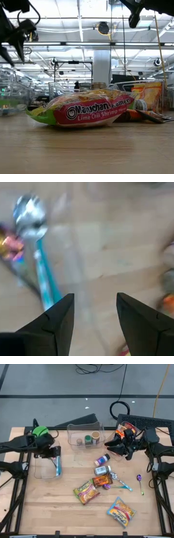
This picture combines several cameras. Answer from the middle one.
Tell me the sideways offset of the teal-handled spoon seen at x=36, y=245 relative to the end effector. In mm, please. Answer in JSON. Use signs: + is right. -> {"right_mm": -69}
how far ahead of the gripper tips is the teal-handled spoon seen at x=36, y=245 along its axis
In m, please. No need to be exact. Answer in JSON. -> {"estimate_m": 0.11}
